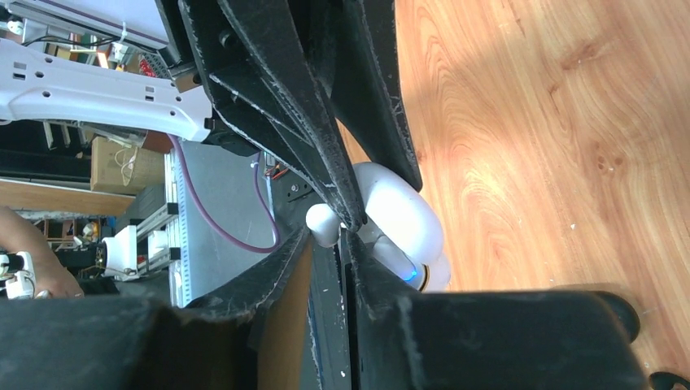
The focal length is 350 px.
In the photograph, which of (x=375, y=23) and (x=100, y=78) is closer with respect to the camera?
(x=375, y=23)

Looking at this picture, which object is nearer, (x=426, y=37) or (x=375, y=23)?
(x=375, y=23)

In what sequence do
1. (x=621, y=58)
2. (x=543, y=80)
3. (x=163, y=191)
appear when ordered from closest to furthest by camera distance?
1. (x=621, y=58)
2. (x=543, y=80)
3. (x=163, y=191)

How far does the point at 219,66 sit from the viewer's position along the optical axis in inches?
5.00

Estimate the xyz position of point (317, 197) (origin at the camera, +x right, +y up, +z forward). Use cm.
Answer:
(-3.3, -0.6, 49.4)

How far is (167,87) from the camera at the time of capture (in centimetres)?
38.9

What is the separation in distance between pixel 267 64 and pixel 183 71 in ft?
0.196

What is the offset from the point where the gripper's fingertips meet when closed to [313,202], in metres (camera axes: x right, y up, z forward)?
(-0.034, 0.004, 0.351)

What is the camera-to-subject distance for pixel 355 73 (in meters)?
0.127

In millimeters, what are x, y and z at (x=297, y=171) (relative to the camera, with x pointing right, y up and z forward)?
(-18, 9, 141)

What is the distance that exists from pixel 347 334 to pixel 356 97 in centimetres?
37.4

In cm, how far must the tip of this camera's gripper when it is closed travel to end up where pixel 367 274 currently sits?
6.0

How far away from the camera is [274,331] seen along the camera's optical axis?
7.5cm

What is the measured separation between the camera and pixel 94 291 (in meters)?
0.964

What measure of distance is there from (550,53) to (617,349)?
338 mm

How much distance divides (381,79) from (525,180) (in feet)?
0.791

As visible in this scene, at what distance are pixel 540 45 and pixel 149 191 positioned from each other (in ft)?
12.805

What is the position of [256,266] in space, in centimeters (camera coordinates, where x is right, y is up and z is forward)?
(-2.4, -2.1, 9.9)

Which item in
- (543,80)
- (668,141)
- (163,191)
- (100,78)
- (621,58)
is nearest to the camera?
(668,141)

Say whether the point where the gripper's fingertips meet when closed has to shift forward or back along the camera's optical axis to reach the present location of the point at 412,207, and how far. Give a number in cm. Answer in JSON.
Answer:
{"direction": "back", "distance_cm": 3.1}

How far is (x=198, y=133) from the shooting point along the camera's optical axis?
41.3 centimetres

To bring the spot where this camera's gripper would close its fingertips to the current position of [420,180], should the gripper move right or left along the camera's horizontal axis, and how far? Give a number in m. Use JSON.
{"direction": "right", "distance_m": 0.036}

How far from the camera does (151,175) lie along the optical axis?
318.2cm

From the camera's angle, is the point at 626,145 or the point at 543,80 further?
the point at 543,80

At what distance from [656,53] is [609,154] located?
77 mm

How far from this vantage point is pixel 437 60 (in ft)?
1.237

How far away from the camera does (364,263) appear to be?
99 mm
